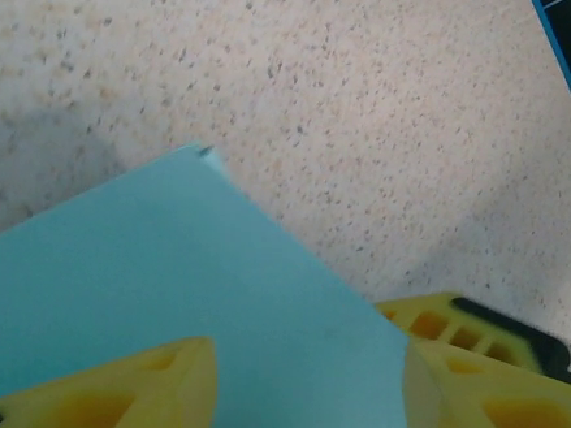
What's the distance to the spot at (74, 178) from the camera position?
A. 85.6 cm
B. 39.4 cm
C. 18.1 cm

C

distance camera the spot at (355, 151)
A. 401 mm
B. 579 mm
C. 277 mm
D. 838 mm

C

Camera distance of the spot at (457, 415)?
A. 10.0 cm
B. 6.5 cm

B

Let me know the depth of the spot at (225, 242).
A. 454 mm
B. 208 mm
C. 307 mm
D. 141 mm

D

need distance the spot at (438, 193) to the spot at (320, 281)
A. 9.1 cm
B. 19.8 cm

B

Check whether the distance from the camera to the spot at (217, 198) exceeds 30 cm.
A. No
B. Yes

A

